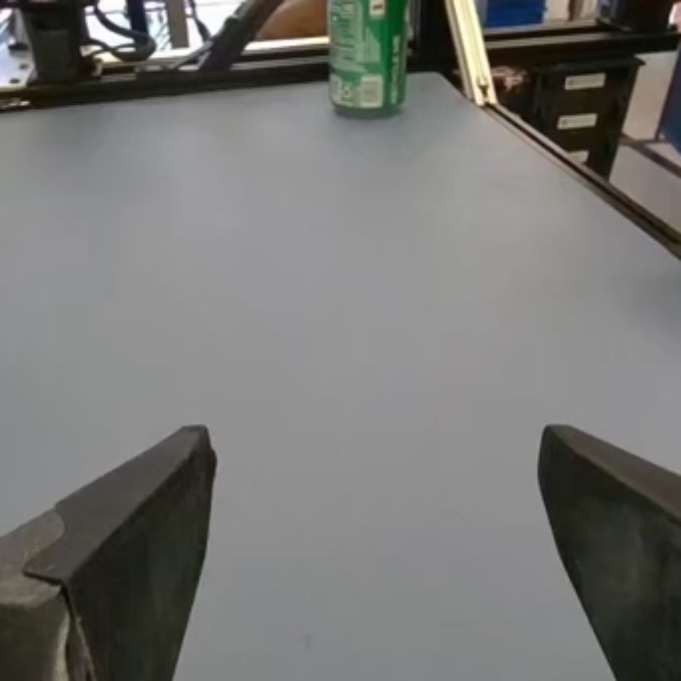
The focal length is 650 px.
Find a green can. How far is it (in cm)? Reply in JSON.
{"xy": [379, 64], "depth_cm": 52.3}
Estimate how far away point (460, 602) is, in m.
0.20
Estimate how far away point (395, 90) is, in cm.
54.6
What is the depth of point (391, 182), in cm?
46.4
